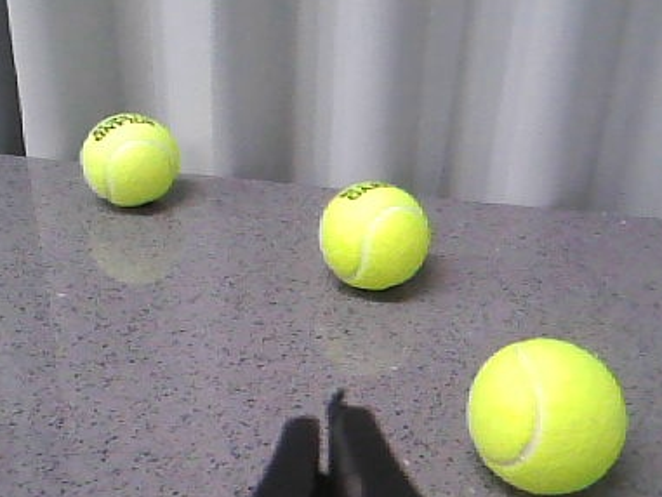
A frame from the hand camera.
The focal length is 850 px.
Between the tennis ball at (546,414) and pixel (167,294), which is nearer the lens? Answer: the tennis ball at (546,414)
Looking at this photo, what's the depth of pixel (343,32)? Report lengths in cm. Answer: about 63.8 cm
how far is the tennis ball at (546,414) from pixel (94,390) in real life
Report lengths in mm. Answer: about 223 mm
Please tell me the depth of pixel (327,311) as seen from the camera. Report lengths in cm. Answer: about 51.0 cm
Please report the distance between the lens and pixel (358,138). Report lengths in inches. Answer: about 26.3 in
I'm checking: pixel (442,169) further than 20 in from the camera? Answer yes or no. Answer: yes
